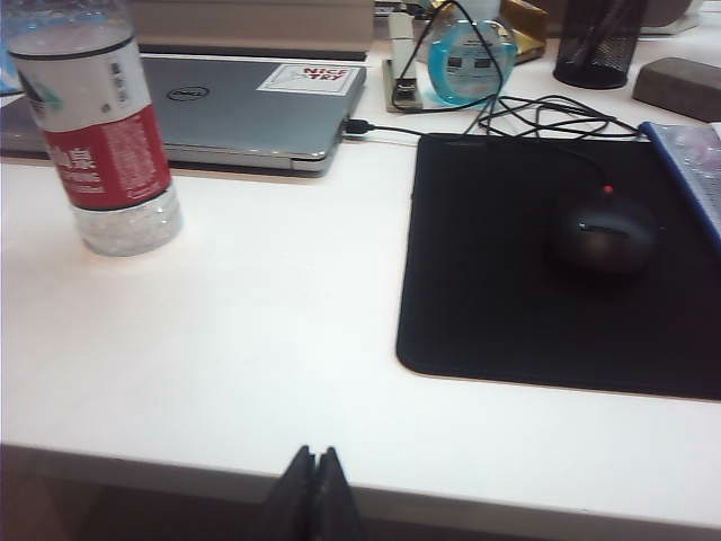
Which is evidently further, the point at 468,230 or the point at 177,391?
the point at 468,230

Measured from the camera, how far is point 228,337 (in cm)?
27.7

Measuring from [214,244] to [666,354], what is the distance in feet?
0.90

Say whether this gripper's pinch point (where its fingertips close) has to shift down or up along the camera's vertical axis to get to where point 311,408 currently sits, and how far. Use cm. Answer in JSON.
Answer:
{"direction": "down", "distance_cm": 2.8}

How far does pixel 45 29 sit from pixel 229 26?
0.54 m

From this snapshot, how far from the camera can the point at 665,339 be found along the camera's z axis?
26.8 cm

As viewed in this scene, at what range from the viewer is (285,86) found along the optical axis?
525 millimetres

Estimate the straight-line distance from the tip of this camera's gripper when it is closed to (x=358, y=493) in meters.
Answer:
0.13

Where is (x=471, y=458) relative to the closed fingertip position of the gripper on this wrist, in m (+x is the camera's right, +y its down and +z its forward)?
(0.053, 0.043, 0.123)

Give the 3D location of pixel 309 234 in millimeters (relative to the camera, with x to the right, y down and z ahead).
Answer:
(-40, -23, 352)

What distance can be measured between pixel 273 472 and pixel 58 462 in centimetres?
9.6

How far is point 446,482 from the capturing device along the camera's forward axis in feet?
0.69

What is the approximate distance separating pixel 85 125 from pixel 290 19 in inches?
20.61

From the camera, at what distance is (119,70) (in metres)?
0.28

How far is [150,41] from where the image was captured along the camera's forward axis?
0.76 m

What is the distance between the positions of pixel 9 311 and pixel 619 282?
35.4 centimetres

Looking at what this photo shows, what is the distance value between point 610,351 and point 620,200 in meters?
0.11

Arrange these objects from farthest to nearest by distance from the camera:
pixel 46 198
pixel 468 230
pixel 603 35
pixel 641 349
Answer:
pixel 603 35, pixel 46 198, pixel 468 230, pixel 641 349

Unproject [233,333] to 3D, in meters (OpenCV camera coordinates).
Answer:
(-0.072, 0.035, 0.279)

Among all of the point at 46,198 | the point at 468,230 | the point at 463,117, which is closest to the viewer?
the point at 468,230

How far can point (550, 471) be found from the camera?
214mm

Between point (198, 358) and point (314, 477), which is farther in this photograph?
point (198, 358)

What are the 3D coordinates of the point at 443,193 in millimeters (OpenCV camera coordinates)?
(58, -57, 388)

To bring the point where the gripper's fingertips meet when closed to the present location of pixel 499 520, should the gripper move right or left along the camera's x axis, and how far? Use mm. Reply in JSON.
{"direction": "right", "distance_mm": 62}

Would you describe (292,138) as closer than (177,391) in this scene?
No

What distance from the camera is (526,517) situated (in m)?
0.20

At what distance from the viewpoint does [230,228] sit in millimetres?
360
